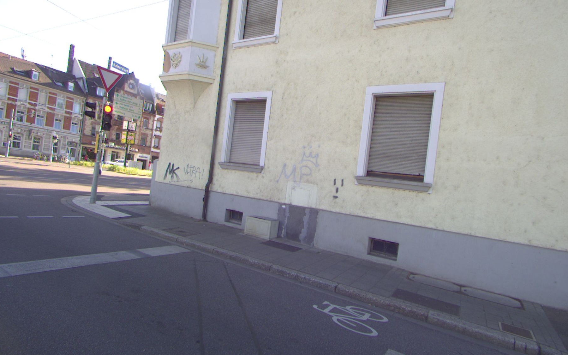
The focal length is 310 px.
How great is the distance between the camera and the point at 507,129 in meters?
5.54

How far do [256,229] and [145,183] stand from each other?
19173 mm

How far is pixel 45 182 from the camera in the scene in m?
14.8

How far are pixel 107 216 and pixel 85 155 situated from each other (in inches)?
2231

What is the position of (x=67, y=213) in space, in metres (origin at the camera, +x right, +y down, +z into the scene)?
(-5.69, 0.92, 8.12)

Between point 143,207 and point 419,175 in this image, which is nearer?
point 419,175

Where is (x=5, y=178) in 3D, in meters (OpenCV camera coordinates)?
(-12.40, 0.06, 13.75)

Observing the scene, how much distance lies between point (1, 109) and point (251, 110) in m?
54.8

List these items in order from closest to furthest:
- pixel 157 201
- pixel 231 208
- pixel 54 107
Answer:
pixel 231 208, pixel 157 201, pixel 54 107

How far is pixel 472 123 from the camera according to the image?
229 inches

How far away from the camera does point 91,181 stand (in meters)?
18.8

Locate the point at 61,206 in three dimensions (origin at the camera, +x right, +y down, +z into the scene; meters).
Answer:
(-6.51, 0.82, 9.03)

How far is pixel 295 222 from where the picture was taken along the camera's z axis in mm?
7478

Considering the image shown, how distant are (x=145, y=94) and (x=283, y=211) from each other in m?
68.8

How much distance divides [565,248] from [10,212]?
1118 cm

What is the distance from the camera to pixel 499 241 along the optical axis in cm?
546

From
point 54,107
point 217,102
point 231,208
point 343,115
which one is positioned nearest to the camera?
point 343,115

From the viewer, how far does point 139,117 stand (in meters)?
11.1

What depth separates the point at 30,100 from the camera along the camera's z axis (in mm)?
47821

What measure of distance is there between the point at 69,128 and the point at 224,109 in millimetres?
56174

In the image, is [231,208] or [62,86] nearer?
[231,208]

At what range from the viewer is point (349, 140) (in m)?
7.00

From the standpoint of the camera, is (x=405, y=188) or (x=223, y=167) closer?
(x=405, y=188)
